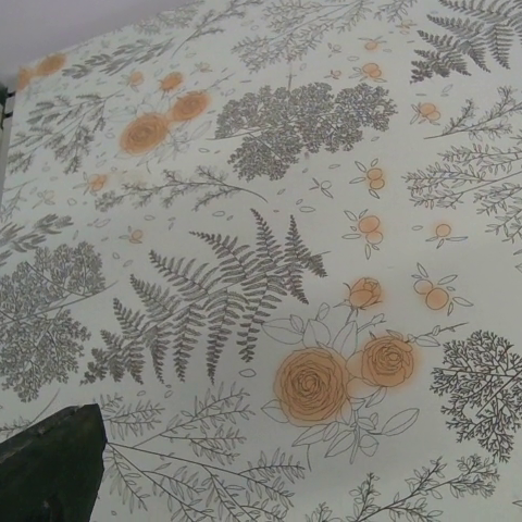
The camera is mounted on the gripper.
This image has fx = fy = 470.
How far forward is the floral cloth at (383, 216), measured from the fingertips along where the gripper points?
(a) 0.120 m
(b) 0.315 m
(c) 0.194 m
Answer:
(c) 0.194 m
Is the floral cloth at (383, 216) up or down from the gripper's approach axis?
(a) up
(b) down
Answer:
(b) down
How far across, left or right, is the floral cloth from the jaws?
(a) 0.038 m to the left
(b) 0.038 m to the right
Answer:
(b) 0.038 m to the right
